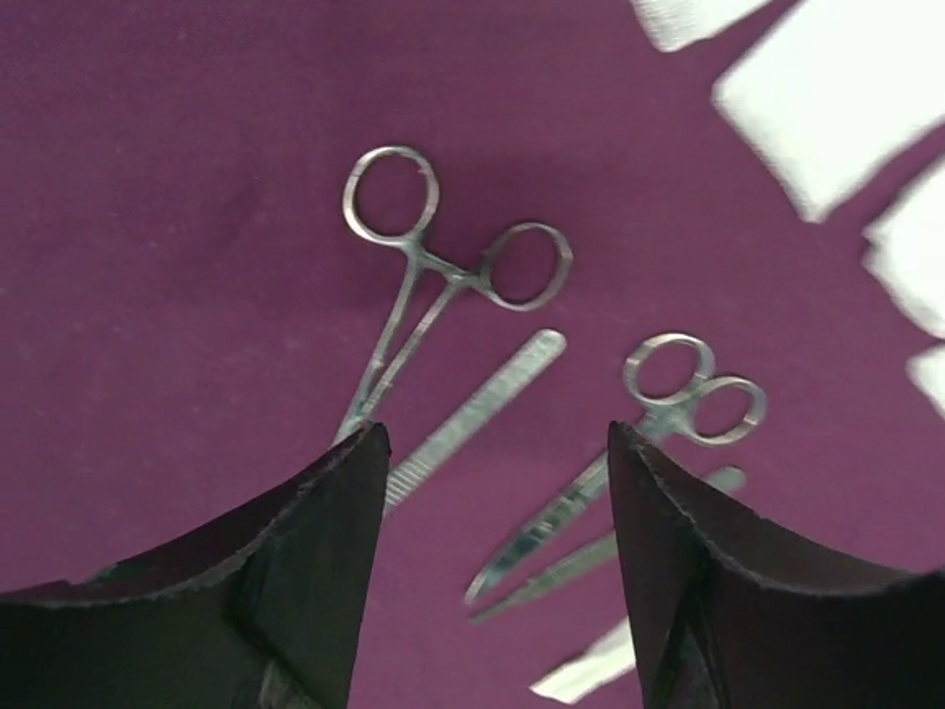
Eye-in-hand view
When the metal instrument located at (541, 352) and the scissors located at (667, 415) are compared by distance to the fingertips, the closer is the metal instrument.
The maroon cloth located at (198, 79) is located 113 mm from the end effector's fingertips.
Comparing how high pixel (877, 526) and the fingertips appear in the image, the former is lower.
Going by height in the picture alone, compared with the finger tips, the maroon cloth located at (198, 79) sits higher.
